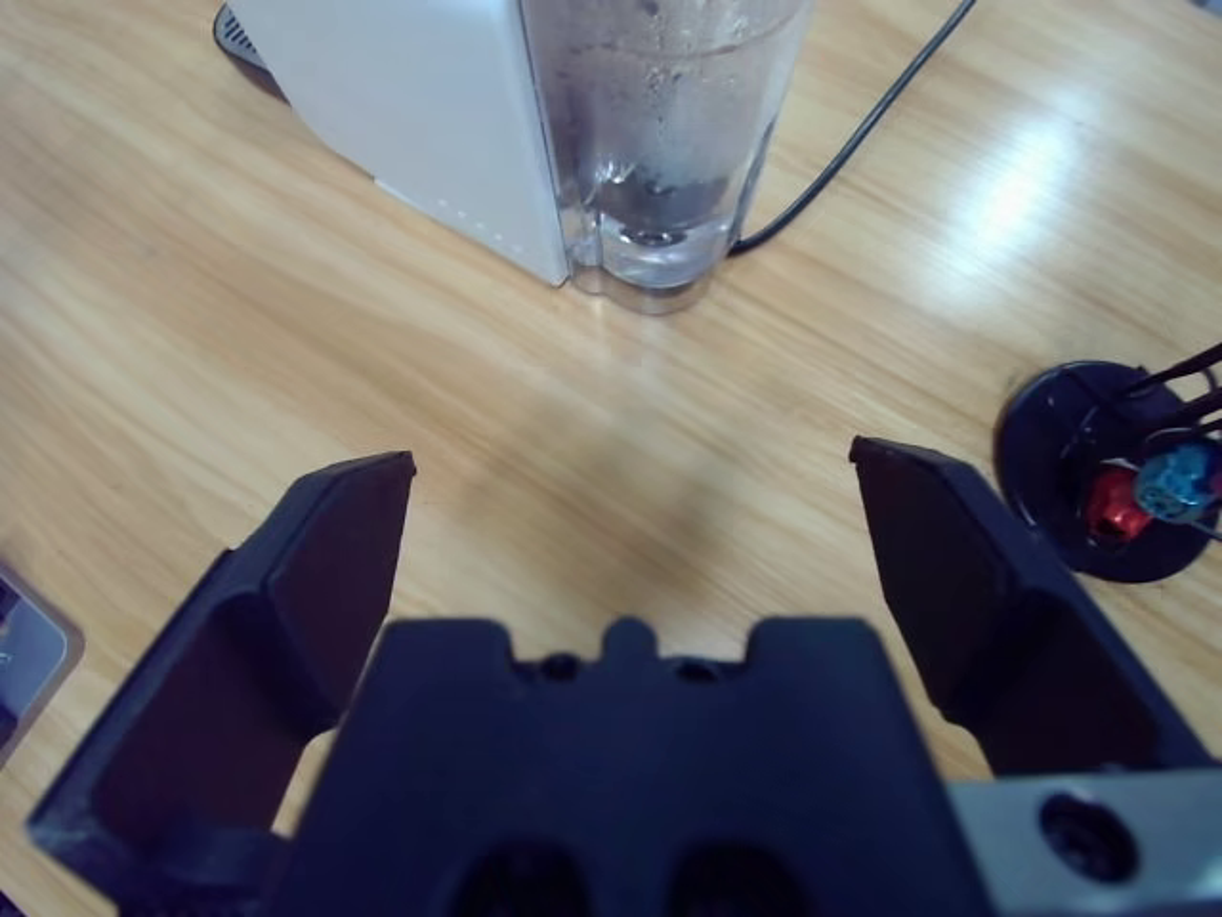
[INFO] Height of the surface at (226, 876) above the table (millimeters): 208
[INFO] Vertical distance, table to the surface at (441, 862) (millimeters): 222
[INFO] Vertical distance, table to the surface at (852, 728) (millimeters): 216
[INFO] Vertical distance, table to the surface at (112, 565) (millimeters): 0
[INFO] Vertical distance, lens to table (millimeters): 270
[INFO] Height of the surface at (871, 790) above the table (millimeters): 220
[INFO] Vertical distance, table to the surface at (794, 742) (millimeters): 217
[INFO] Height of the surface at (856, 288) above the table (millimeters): 0
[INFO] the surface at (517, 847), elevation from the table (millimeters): 222
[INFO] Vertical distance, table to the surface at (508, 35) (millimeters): 136
